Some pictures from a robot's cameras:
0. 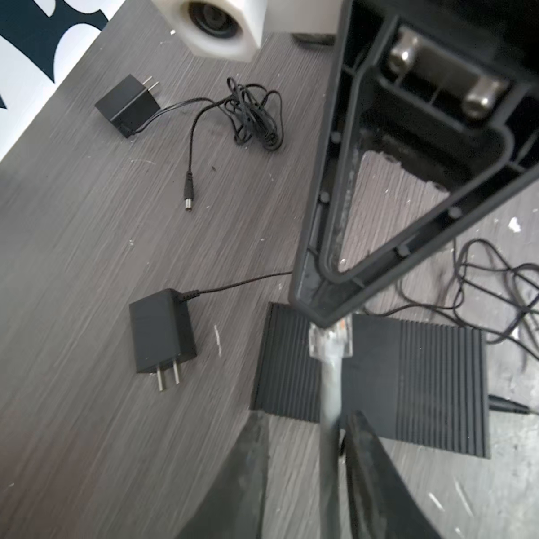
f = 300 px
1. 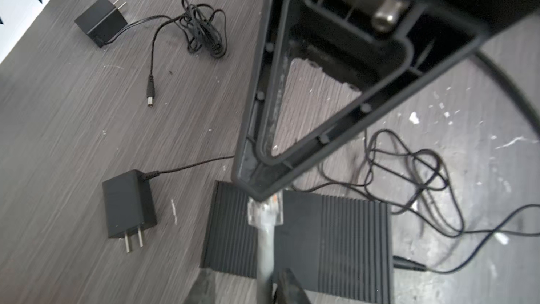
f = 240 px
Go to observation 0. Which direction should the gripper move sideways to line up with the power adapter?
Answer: left
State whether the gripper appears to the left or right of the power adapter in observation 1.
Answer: right
